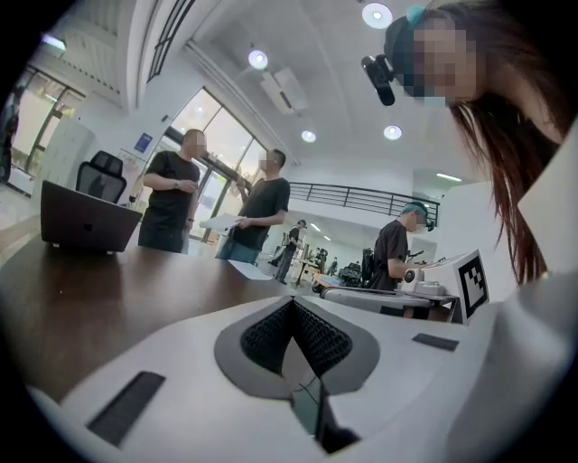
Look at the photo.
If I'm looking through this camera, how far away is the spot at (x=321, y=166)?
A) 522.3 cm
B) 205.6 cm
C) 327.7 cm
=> A)
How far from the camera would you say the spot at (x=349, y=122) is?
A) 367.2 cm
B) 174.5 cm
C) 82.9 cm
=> A)
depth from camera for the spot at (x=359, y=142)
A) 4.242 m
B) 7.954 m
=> A)
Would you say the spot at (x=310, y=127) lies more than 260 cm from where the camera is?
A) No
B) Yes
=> B)
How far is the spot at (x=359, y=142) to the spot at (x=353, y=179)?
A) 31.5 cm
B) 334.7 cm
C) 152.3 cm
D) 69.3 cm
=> C)
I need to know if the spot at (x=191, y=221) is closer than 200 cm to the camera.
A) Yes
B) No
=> A)
